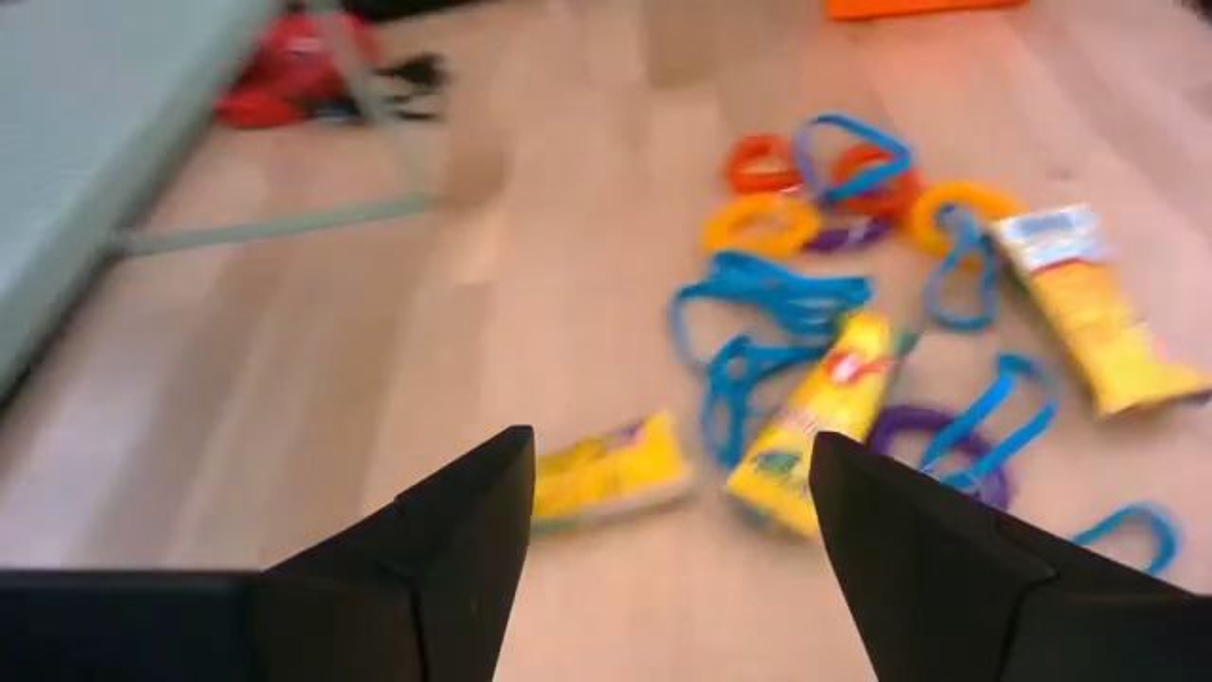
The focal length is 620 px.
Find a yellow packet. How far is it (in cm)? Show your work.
Pixel: (605, 470)
Edge pixels: (592, 438), (619, 514)
Span in the image = √((619 - 592)² + (514 - 438)²) = 81 px
True span ≈ 3.1 cm
Distance from the camera = focal length · true span / span in the image = 620 · 3.1 / 81 = 23.7 cm
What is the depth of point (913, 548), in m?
0.076
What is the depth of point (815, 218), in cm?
28.9
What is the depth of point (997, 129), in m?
0.305
